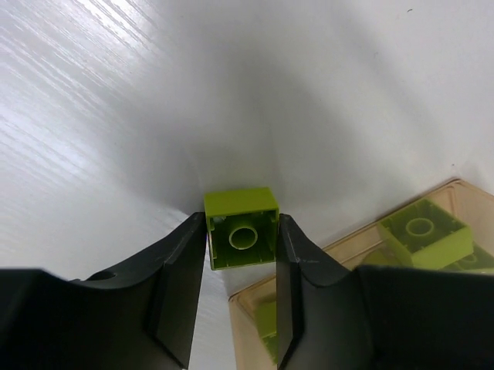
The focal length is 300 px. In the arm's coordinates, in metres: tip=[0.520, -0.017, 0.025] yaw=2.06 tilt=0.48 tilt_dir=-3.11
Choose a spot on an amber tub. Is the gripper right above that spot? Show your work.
Amber tub: at (349, 248)
Where the gripper would land: (234, 221)
Gap right in the picture ≈ 0.070 m
Gap up in the picture ≈ -0.032 m
Picture right, in the arm's axes = (cos(yaw), sin(yaw)) = (cos(2.06), sin(2.06)) = (-0.470, 0.883)
Picture up, in the arm's axes = (-sin(yaw), cos(yaw)) = (-0.883, -0.470)
Move = gap right * picture right + gap up * picture up = 0.070 * (-0.470, 0.883) + (-0.032) * (-0.883, -0.470) = (-0.005, 0.077) m
Target = tip + move = (0.520, -0.017) + (-0.005, 0.077) = (0.515, 0.060) m
Distance to move = sqrt((-0.005)^2 + 0.077^2) = 0.077 m
Lined up (within 0.02 m)? 0.077 >= 0.02, so no
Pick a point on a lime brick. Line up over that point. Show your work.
Lime brick: at (238, 202)
Where the gripper would land: (234, 221)
Gap right in the picture ≈ 0.002 m
Gap up in the picture ≈ 0.014 m
Picture right, in the arm's axes = (cos(yaw), sin(yaw)) = (cos(2.06), sin(2.06)) = (-0.470, 0.883)
Picture up, in the arm's axes = (-sin(yaw), cos(yaw)) = (-0.883, -0.470)
Move = gap right * picture right + gap up * picture up = 0.002 * (-0.470, 0.883) + 0.014 * (-0.883, -0.470) = (-0.013, -0.005) m
Target = tip + move = (0.520, -0.017) + (-0.013, -0.005) = (0.507, -0.022) m
Distance to move = sqrt((-0.013)^2 + (-0.005)^2) = 0.014 m
Already lined up (within 0.02 m)? 0.014 < 0.02, so yes
